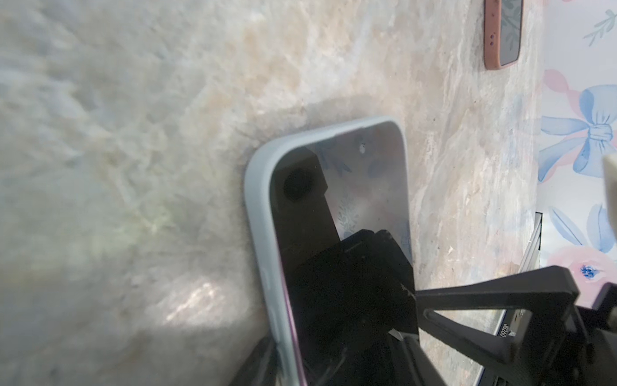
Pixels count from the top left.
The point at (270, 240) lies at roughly 8cm from the camera.
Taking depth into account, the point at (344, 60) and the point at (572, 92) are 55cm apart.
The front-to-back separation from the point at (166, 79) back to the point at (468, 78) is 13cm.
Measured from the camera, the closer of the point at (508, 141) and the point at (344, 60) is the point at (344, 60).
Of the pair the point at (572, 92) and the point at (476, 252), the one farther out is the point at (572, 92).
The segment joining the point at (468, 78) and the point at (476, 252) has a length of 15cm.
